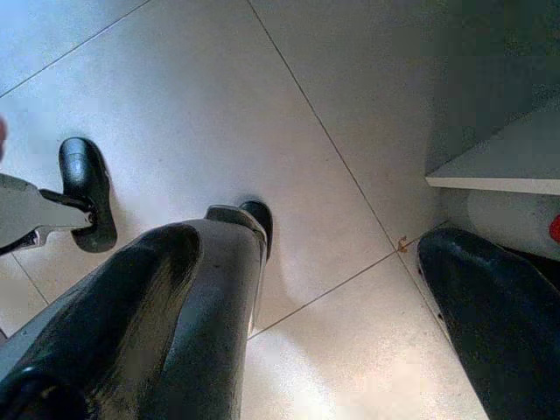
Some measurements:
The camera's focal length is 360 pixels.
depth at the spot at pixel (534, 235) (centimeters): 40.6
depth of the spot at pixel (332, 217) (centimeters): 58.5
line length the spot at pixel (437, 367) to the spot at pixel (331, 68) (centimeters): 54.4
farther of the spot at pixel (489, 365) and the spot at pixel (331, 68): spot at pixel (331, 68)
the spot at pixel (437, 367) depth from viewpoint (centimeters): 62.5
the spot at pixel (46, 192) depth from viewpoint (centimeters): 44.1
Euclidean the spot at pixel (489, 365)–the spot at pixel (332, 217) (centimeters): 51.3
